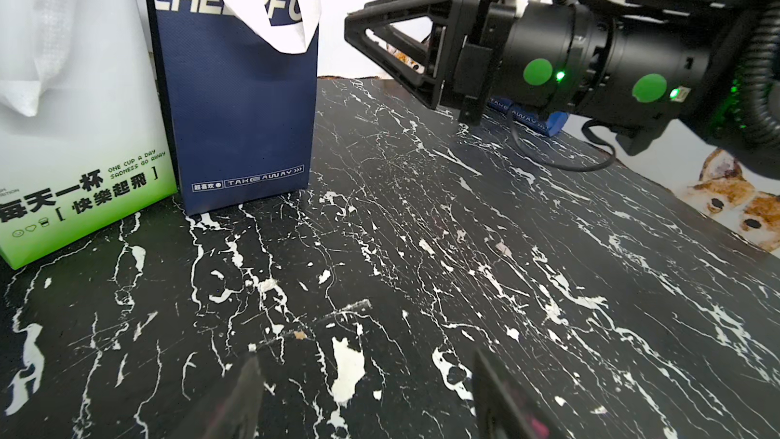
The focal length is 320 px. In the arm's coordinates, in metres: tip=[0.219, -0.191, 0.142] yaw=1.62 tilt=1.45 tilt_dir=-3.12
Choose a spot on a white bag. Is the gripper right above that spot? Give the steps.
White bag: pixel (42, 128)
Going straight down, the gripper lands: below the picture
Offset right in the picture ≈ -0.203 m
Offset up in the picture ≈ 0.135 m
Picture right, in the arm's axes = (cos(yaw), sin(yaw)) = (cos(1.62), sin(1.62)) = (-0.049, 0.999)
Picture up, in the arm's axes = (-sin(yaw), cos(yaw)) = (-0.999, -0.049)
Move = offset right * picture right + offset up * picture up = -0.203 * (-0.049, 0.999) + 0.135 * (-0.999, -0.049) = (-0.125, -0.209) m
New position = tip + move = (0.219, -0.191) + (-0.125, -0.209) = (0.094, -0.400) m
Length of the move = sqrt((-0.125)^2 + (-0.209)^2) = 0.244 m
Lined up (within 0.02 m)? 0.244 >= 0.02, so no
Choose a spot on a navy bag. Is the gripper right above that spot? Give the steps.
Navy bag: pixel (237, 102)
Going straight down, the gripper lands: below the picture
Offset right in the picture ≈ -0.103 m
Offset up in the picture ≈ 0.193 m
Picture right, in the arm's axes = (cos(yaw), sin(yaw)) = (cos(1.62), sin(1.62)) = (-0.049, 0.999)
Picture up, in the arm's axes = (-sin(yaw), cos(yaw)) = (-0.999, -0.049)
Move = offset right * picture right + offset up * picture up = -0.103 * (-0.049, 0.999) + 0.193 * (-0.999, -0.049) = (-0.188, -0.112) m
New position = tip + move = (0.219, -0.191) + (-0.188, -0.112) = (0.031, -0.303) m
Length of the move = sqrt((-0.188)^2 + (-0.112)^2) = 0.219 m
Lined up (within 0.02 m)? 0.219 >= 0.02, so no
